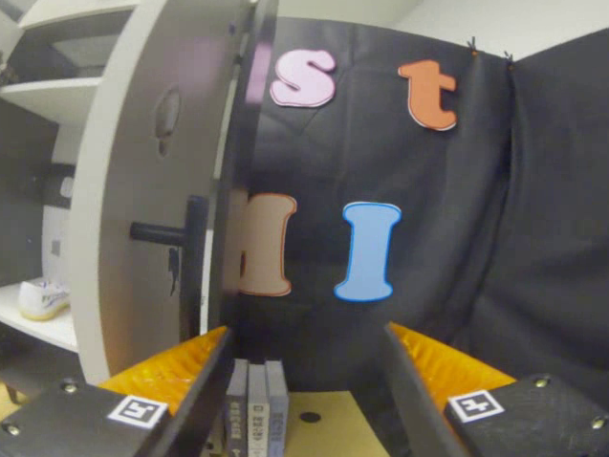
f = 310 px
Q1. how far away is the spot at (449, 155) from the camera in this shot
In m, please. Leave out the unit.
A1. 0.892

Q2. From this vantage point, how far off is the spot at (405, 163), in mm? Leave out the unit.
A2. 880

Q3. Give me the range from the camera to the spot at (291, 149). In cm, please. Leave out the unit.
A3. 85.5

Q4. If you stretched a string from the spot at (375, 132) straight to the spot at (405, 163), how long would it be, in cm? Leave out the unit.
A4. 14.4

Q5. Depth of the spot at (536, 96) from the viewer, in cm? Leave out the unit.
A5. 75.2

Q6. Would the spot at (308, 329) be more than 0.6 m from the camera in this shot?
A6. yes

